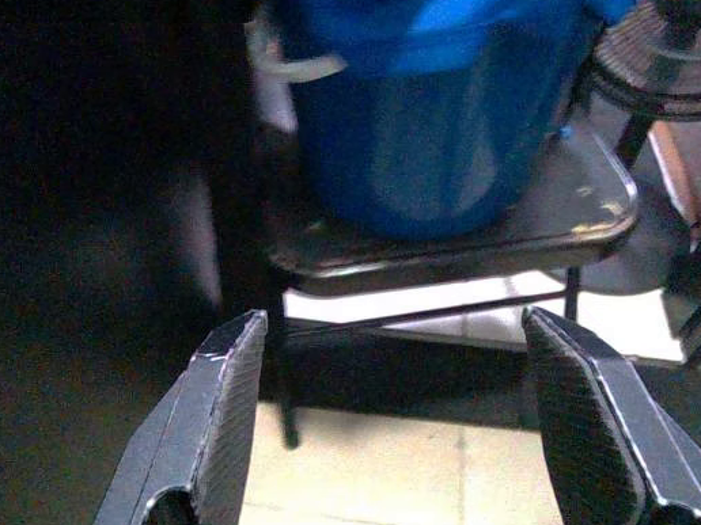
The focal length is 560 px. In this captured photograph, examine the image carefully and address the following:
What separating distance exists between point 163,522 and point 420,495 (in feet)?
2.409

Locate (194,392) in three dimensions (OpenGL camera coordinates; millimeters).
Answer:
(-24, -20, -82)

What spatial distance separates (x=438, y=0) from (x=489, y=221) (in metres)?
0.277

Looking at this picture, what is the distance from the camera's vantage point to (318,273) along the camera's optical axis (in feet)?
1.696

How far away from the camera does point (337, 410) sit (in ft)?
2.667

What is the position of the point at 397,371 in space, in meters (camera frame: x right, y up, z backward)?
(0.071, -0.166, -0.845)

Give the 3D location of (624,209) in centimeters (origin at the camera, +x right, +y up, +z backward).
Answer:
(26.7, 5.2, -54.8)

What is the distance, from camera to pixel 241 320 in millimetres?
108

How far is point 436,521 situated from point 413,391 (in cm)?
18.1

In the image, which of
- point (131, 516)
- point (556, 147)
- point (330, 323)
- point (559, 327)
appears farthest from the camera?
point (330, 323)

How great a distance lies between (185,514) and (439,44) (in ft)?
1.013

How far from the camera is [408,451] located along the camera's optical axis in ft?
2.539

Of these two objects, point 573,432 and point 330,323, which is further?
point 330,323

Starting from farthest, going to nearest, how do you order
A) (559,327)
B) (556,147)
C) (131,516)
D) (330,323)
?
(330,323) > (556,147) > (559,327) > (131,516)

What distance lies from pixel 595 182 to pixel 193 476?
581 mm

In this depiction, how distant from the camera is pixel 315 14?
0.318 meters

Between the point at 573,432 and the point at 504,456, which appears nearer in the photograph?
the point at 573,432

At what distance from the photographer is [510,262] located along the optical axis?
0.538m

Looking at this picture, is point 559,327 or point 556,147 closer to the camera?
point 559,327

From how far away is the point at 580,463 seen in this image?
0.283 feet

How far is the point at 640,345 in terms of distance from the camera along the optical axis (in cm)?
82.0

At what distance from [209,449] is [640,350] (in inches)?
34.57

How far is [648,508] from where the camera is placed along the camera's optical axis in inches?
2.70
